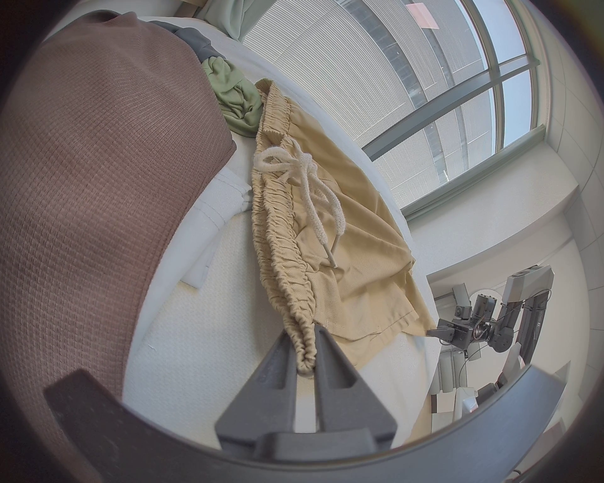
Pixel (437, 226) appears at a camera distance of 1500mm.
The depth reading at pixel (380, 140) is 1085mm.
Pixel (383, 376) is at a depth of 157mm.
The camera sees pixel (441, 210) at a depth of 1474mm.
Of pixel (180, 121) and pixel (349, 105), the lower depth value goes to pixel (180, 121).
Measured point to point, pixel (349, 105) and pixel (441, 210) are 1499mm apart.
